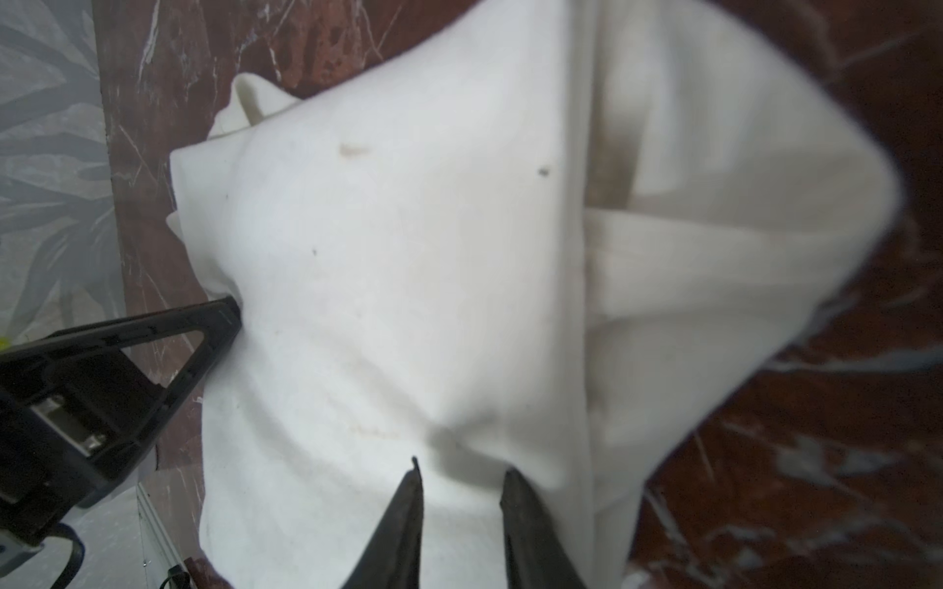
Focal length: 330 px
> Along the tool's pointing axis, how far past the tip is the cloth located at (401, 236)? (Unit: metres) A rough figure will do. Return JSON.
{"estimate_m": 0.03}
